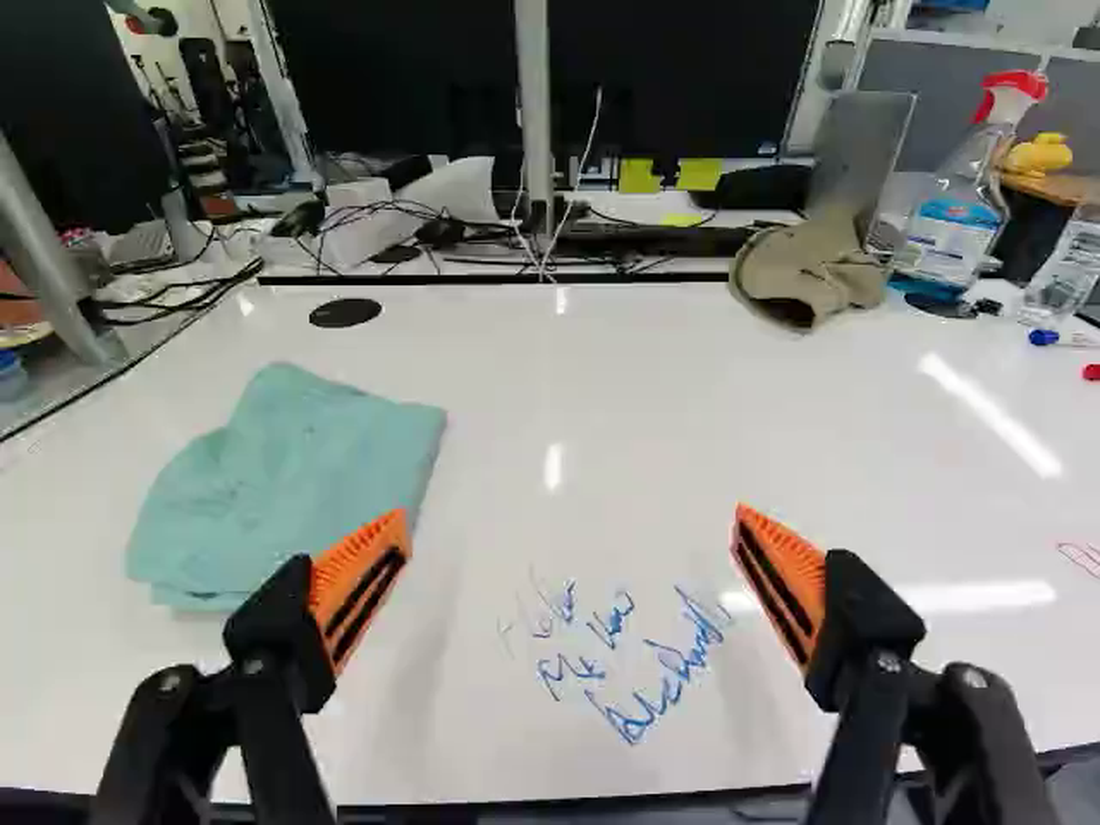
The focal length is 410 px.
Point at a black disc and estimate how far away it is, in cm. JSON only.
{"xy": [341, 313], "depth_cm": 51.4}
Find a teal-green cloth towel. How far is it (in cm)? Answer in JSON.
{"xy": [315, 456], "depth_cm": 28.6}
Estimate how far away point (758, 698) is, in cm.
19.7
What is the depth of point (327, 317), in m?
0.509
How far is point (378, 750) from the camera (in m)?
0.179
